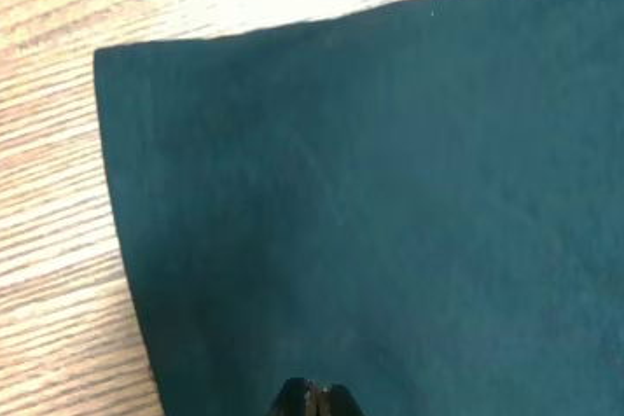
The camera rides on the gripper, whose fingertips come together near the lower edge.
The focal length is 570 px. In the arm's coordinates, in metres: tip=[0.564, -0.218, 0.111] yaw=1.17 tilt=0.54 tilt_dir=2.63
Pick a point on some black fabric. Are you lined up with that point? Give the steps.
Black fabric: at (495, 198)
Where the gripper would land: (296, 322)
Gap right in the image ≈ 0.074 m
Gap up in the image ≈ 0.046 m
Image right, in the arm's axes = (cos(yaw), sin(yaw)) = (cos(1.17), sin(1.17)) = (0.390, 0.921)
Image up, in the arm's axes = (-sin(yaw), cos(yaw)) = (-0.921, 0.390)
Move = gap right × image right + gap up × image up = 0.074 × (0.390, 0.921) + 0.046 × (-0.921, 0.390) = (-0.014, 0.086) m
Goal = tip + move = (0.564, -0.218) + (-0.014, 0.086) = (0.550, -0.132) m
Length of the move = √((-0.014)² + 0.086²) = 0.087 m
Lined up (within 0.02 m)? 0.087 ≥ 0.02, so no
